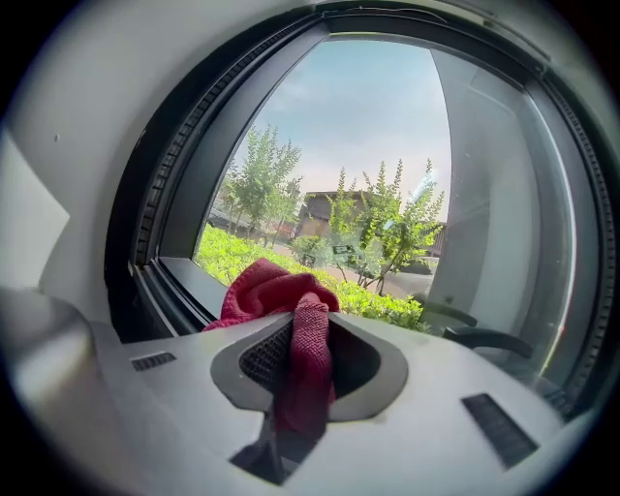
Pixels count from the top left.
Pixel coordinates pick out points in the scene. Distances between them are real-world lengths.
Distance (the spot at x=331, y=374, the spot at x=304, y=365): 20mm
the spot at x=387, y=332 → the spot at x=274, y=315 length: 73mm
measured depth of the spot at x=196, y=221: 181mm
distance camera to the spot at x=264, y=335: 68mm
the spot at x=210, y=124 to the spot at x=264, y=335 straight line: 251mm
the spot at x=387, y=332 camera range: 67mm
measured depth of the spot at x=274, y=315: 94mm
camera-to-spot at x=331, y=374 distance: 74mm
